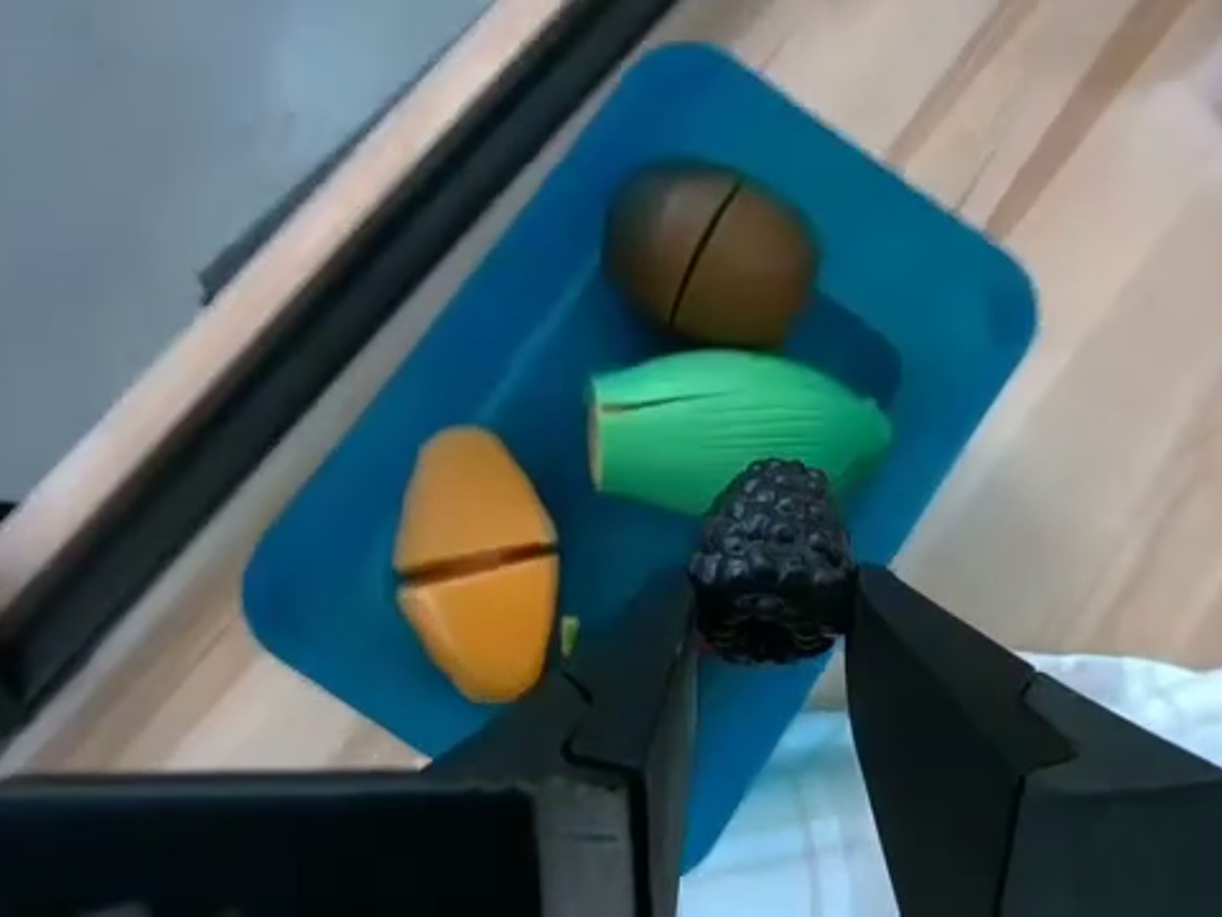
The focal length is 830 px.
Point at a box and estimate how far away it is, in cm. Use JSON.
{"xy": [910, 243], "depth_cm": 23.4}
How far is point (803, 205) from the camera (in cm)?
24.2
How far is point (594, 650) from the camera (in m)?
0.079
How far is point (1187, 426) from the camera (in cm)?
29.1
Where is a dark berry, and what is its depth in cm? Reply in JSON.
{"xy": [775, 561], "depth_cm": 10.1}
